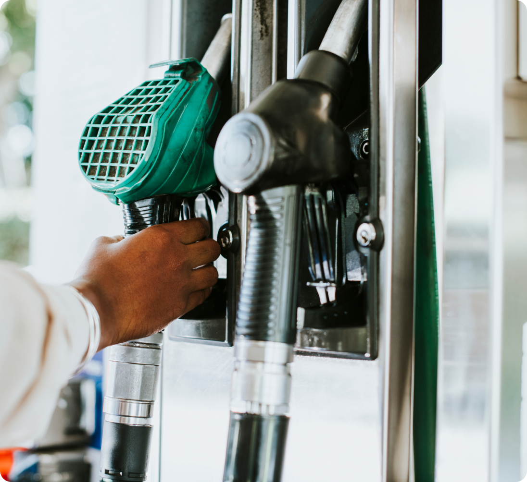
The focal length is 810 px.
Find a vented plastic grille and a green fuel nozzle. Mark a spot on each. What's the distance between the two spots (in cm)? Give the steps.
Vented plastic grille: pixel (121, 131), depth: about 70.7 cm
Green fuel nozzle: pixel (157, 137), depth: about 68.8 cm
Offset in the image plane: about 3.4 cm
Depth offset = 70.7 - 68.8 = 1.9 cm
Distance = sqrt(offset in the image plane^2 + depth offset^2) = sqrt(3.4^2 + 1.9^2) = 3.9 cm
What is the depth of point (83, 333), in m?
0.608
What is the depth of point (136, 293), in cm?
67.4
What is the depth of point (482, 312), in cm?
65.7
